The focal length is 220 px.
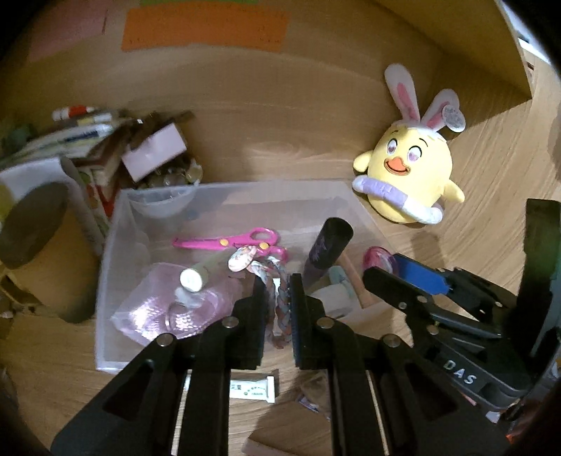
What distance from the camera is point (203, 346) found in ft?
0.208

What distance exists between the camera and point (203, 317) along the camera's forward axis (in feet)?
0.326

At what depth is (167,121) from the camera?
0.627ft

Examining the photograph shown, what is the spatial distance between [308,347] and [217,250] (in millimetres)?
182

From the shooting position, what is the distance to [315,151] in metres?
0.352

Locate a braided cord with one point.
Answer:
(282,302)

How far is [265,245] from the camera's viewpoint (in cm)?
24.6

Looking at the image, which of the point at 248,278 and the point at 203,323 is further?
the point at 248,278

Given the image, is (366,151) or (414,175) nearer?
(414,175)

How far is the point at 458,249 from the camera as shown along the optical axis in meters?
0.302

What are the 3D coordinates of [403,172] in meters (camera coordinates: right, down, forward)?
(0.188, -0.084, 0.283)

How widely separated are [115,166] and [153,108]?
3.81 inches

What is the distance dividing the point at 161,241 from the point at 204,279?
14.1 cm

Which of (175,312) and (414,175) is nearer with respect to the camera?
(175,312)

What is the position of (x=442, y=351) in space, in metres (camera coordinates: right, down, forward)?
(0.072, 0.055, 0.064)

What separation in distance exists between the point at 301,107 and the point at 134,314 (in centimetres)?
31.8

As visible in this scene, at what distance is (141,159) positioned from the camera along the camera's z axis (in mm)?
188

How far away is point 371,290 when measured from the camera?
0.452ft
